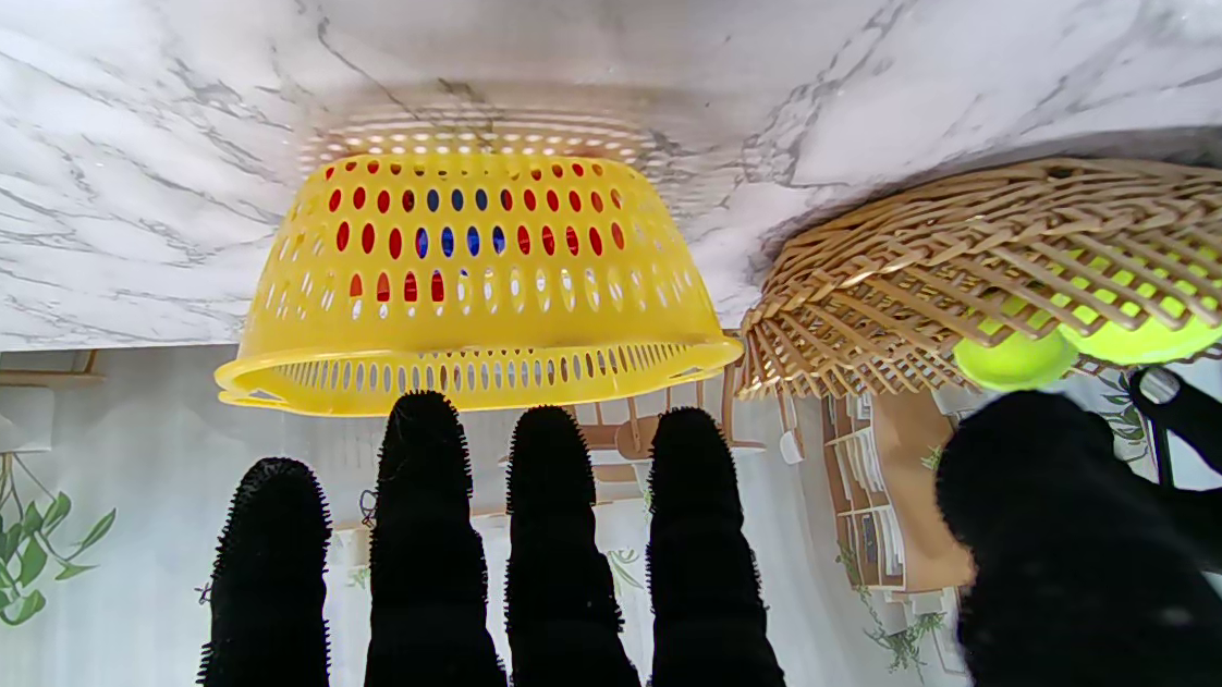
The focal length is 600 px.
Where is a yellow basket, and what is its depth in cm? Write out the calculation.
Pixel: (483, 278)
Edges: (257, 290), (694, 268)
Size in pixels = √((694 − 257)² + (290 − 268)²) = 438 px
Real size ≈ 12.6 cm
Distance from the camera = focal length × real size ÷ size in pixels = 600 × 12.6 ÷ 438 = 17.3 cm
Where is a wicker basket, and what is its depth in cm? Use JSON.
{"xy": [890, 280], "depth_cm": 23.4}
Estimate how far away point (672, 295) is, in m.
0.172
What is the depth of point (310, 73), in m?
0.147
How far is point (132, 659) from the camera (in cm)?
54.6
